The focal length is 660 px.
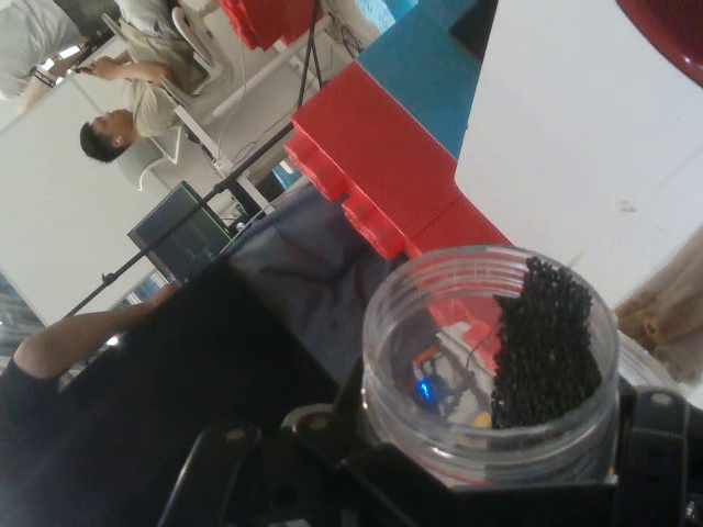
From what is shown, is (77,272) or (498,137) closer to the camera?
(498,137)

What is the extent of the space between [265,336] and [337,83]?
1.441 ft

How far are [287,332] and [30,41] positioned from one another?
2.81 metres

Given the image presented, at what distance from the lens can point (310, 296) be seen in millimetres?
1158

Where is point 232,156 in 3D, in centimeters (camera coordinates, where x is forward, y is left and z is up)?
(277.0, 51.1, 43.9)

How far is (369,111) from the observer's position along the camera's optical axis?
1.08 meters

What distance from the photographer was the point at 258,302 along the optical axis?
3.741 feet

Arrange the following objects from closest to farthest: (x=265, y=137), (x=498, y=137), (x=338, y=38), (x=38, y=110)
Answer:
(x=498, y=137) < (x=338, y=38) < (x=265, y=137) < (x=38, y=110)

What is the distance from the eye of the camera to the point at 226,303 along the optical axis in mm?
1133

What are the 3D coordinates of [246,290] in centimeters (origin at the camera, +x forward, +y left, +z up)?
(114.6, 18.7, -5.0)

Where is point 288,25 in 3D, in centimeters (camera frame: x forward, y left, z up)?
(239.4, 23.9, 84.6)

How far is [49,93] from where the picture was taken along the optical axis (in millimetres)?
3057

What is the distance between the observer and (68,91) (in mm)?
3078

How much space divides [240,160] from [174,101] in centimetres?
35.1

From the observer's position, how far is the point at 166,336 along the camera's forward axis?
3.574 ft

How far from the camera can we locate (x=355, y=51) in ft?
8.00

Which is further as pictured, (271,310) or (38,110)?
(38,110)

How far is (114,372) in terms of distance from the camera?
1050 mm

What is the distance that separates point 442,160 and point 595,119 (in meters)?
0.62

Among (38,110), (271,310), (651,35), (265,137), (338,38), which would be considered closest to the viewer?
(651,35)

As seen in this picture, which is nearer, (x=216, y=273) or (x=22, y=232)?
(x=216, y=273)

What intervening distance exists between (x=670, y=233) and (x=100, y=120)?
2689 millimetres

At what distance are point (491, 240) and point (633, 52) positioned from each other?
0.67 metres
